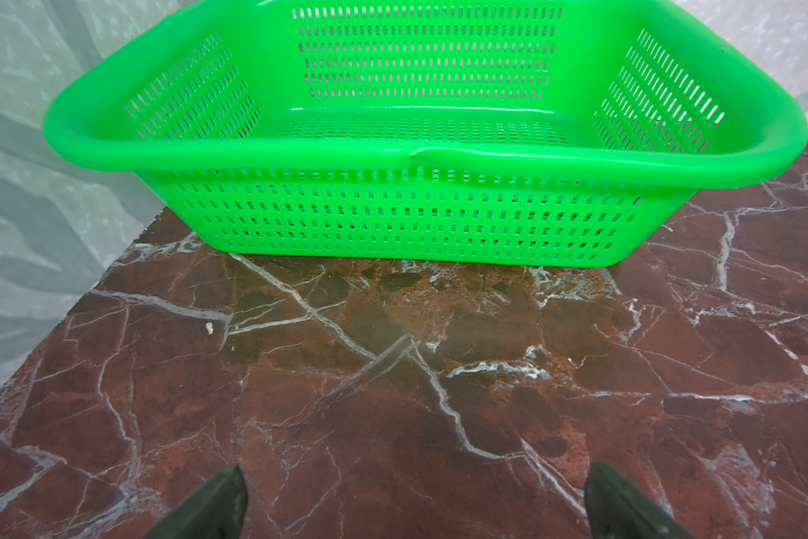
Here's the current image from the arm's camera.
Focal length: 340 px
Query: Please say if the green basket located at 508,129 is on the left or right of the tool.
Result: Right
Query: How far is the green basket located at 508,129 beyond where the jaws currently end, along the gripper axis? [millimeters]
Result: About 293 mm
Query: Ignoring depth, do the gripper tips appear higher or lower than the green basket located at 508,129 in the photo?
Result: Lower
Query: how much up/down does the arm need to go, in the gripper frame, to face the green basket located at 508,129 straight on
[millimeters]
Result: Up by 69 mm
